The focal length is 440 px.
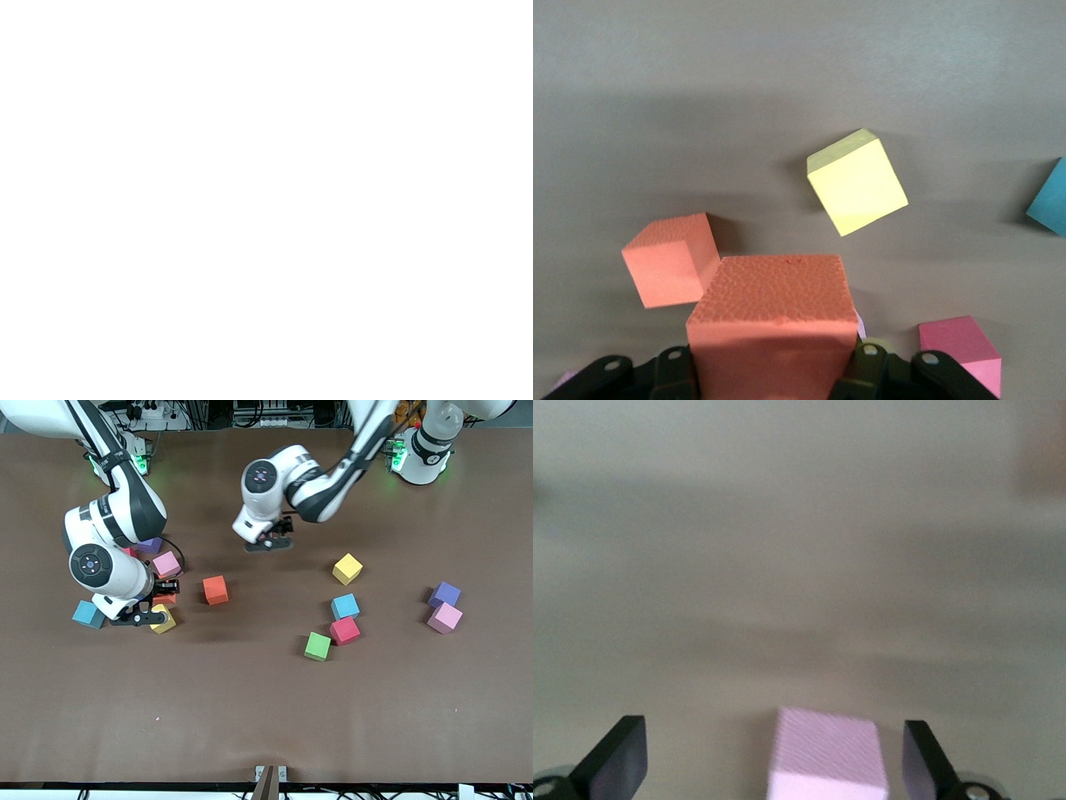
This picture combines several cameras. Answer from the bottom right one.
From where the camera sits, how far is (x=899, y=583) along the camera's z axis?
251 mm

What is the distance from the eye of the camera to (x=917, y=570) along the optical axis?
24.8cm

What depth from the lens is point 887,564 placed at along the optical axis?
247 mm

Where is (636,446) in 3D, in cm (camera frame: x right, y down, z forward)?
(-8.8, -8.2, 23.1)

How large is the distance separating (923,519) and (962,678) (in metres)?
0.10

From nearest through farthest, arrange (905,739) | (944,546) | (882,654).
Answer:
(905,739) < (944,546) < (882,654)

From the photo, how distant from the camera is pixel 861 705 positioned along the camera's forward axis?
0.924 ft

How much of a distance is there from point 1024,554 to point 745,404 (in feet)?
0.57

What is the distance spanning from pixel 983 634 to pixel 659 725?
0.702 feet

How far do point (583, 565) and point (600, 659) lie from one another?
0.06 m

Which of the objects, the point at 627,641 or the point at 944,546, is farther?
the point at 627,641

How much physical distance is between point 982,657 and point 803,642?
10.8 centimetres

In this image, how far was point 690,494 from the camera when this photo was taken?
0.24m

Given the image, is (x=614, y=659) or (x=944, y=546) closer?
(x=944, y=546)

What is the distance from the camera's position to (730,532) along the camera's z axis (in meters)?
0.24

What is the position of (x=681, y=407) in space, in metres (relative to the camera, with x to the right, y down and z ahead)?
(-0.062, -0.100, 0.222)

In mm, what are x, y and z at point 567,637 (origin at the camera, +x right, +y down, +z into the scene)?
(-145, 24, 275)

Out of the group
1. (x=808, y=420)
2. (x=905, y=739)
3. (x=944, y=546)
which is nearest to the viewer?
(x=905, y=739)

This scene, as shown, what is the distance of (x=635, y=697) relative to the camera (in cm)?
28.8

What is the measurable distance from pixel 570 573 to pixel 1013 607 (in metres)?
0.26

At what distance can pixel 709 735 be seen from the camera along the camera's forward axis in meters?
0.30

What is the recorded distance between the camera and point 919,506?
0.23 meters

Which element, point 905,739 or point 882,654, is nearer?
point 905,739
